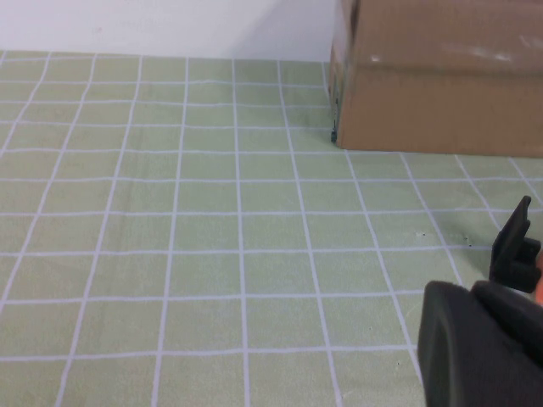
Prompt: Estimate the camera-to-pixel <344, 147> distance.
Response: 45.0 cm

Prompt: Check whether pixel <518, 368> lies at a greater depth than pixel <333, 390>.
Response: No

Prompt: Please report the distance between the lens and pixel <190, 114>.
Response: 48.7 cm

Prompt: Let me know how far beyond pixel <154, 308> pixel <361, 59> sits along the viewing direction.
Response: 6.8 cm

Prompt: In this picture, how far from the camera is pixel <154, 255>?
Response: 35.4 cm

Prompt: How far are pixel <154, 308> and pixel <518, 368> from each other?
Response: 27.3 cm

